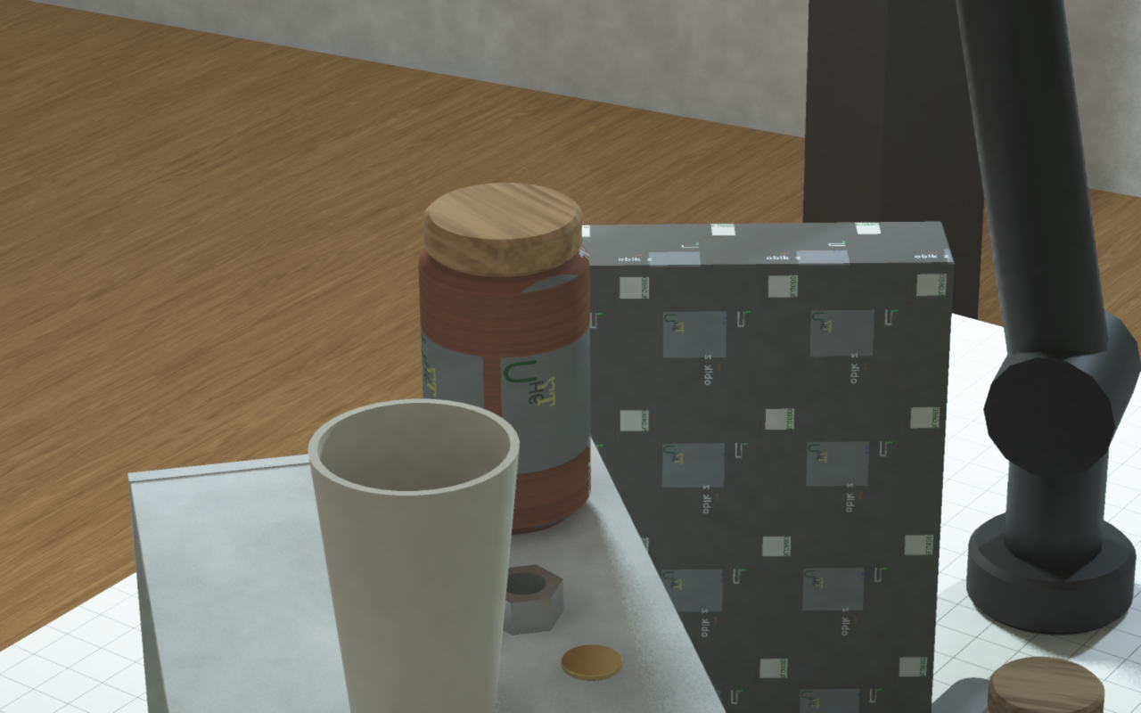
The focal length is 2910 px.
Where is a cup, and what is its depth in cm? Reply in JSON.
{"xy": [417, 551], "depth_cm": 93.7}
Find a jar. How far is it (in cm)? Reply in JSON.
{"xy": [513, 331], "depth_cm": 108.2}
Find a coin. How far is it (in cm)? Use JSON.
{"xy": [591, 662], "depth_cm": 103.6}
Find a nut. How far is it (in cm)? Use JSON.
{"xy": [532, 600], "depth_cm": 105.3}
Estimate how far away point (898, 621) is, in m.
1.49
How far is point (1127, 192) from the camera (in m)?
4.44
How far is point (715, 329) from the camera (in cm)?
142.2
